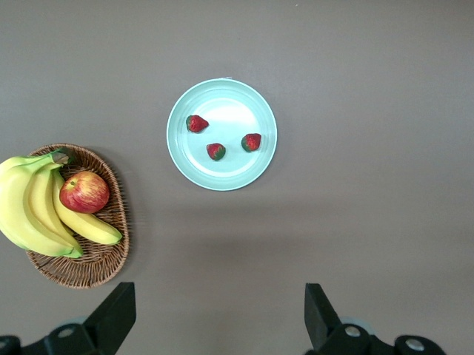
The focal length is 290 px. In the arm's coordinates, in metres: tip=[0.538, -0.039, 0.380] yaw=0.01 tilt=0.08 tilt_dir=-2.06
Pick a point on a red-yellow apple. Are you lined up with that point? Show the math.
Red-yellow apple: pixel (84, 192)
Spot straight below the gripper: (241, 182)
Gap right in the image ≈ -0.267 m
Gap up in the image ≈ -0.004 m
Image right, in the arm's axes = (cos(yaw), sin(yaw)) = (cos(0.01), sin(0.01)) = (1.000, 0.010)
Image up, in the arm's axes = (-sin(yaw), cos(yaw)) = (-0.010, 1.000)
Move = gap right × image right + gap up × image up = -0.267 × (1.000, 0.010) + (-0.004) × (-0.010, 1.000) = (-0.267, -0.007) m
New position = tip + move = (0.538, -0.039) + (-0.267, -0.007) = (0.271, -0.046) m
Distance to move = √((-0.267)² + (-0.007)²) = 0.267 m
Lined up (within 0.02 m)? 0.267 ≥ 0.02, so no
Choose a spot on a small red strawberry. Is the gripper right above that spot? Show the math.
Small red strawberry: pixel (196, 123)
Spot straight below the gripper: (241, 182)
Gap right in the image ≈ -0.078 m
Gap up in the image ≈ 0.108 m
Image right, in the arm's axes = (cos(yaw), sin(yaw)) = (cos(0.01), sin(0.01)) = (1.000, 0.010)
Image up, in the arm's axes = (-sin(yaw), cos(yaw)) = (-0.010, 1.000)
Move = gap right × image right + gap up × image up = -0.078 × (1.000, 0.010) + 0.108 × (-0.010, 1.000) = (-0.079, 0.107) m
New position = tip + move = (0.538, -0.039) + (-0.079, 0.107) = (0.459, 0.068) m
Distance to move = √((-0.079)² + 0.107²) = 0.133 m
Lined up (within 0.02 m)? 0.133 ≥ 0.02, so no
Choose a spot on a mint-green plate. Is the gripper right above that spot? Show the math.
Mint-green plate: pixel (235, 111)
Spot straight below the gripper: (241, 182)
Gap right in the image ≈ -0.009 m
Gap up in the image ≈ 0.129 m
Image right, in the arm's axes = (cos(yaw), sin(yaw)) = (cos(0.01), sin(0.01)) = (1.000, 0.010)
Image up, in the arm's axes = (-sin(yaw), cos(yaw)) = (-0.010, 1.000)
Move = gap right × image right + gap up × image up = -0.009 × (1.000, 0.010) + 0.129 × (-0.010, 1.000) = (-0.010, 0.129) m
New position = tip + move = (0.538, -0.039) + (-0.010, 0.129) = (0.528, 0.090) m
Distance to move = √((-0.010)² + 0.129²) = 0.129 m
Lined up (within 0.02 m)? 0.129 ≥ 0.02, so no
